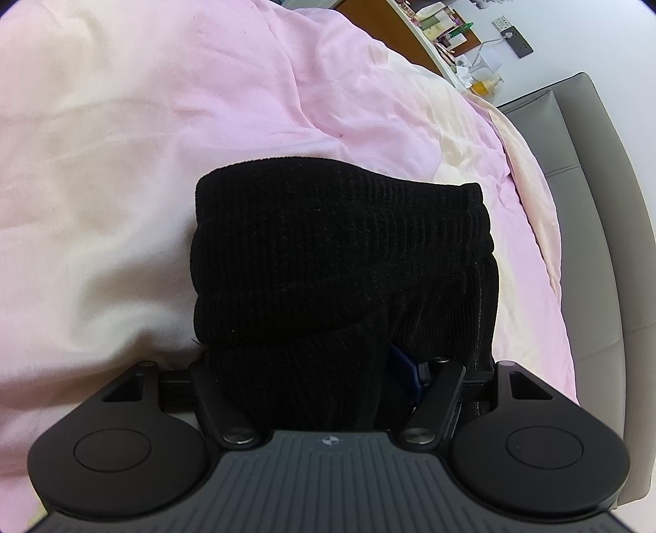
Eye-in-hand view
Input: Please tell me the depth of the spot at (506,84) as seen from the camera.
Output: 100.0 centimeters
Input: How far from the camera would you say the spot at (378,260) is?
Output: 9.2 centimeters
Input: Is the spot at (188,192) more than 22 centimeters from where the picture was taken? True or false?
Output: false
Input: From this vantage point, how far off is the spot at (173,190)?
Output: 11.3 centimeters
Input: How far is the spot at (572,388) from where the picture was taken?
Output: 58.4 centimeters
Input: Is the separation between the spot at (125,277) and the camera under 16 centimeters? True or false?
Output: true
